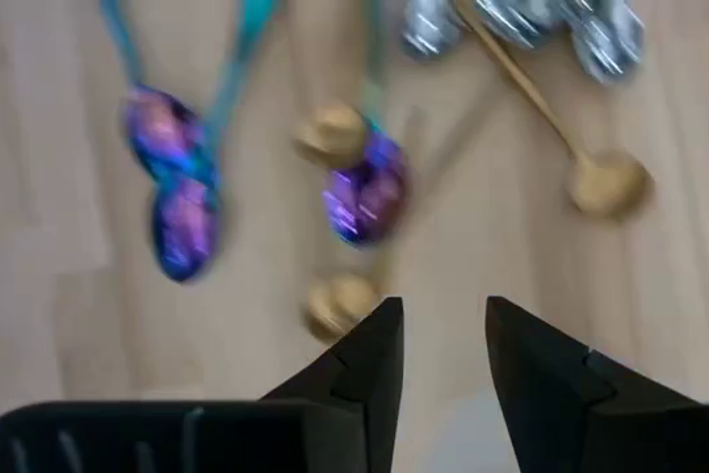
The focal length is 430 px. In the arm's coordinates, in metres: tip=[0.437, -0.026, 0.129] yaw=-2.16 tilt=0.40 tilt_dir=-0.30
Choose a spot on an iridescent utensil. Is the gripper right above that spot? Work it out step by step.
Iridescent utensil: at (172, 138)
Where the gripper would land: (457, 279)
Gap right in the picture ~ -0.160 m
Gap up in the picture ~ 0.079 m
Picture right, in the arm's axes = (cos(yaw), sin(yaw)) = (cos(-2.16), sin(-2.16)) = (-0.556, -0.831)
Picture up, in the arm's axes = (-sin(yaw), cos(yaw)) = (0.831, -0.556)
Move = gap right * picture right + gap up * picture up = -0.160 * (-0.556, -0.831) + 0.079 * (0.831, -0.556) = (0.155, 0.089) m
New position = tip + move = (0.437, -0.026) + (0.155, 0.089) = (0.592, 0.063) m
Distance to move = sqrt(0.155**2 + 0.089**2) = 0.179 m
Lined up (within 0.02 m)? 0.179 >= 0.02, so no
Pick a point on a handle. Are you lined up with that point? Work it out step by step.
Handle: at (129, 46)
Where the gripper would land: (457, 279)
Gap right in the picture ~ -0.201 m
Gap up in the picture ~ 0.140 m
Picture right, in the arm's axes = (cos(yaw), sin(yaw)) = (cos(-2.16), sin(-2.16)) = (-0.556, -0.831)
Picture up, in the arm's axes = (-sin(yaw), cos(yaw)) = (0.831, -0.556)
Move = gap right * picture right + gap up * picture up = -0.201 * (-0.556, -0.831) + 0.140 * (0.831, -0.556) = (0.228, 0.089) m
New position = tip + move = (0.437, -0.026) + (0.228, 0.089) = (0.665, 0.063) m
Distance to move = sqrt(0.228**2 + 0.089**2) = 0.245 m
Lined up (within 0.02 m)? 0.245 >= 0.02, so no
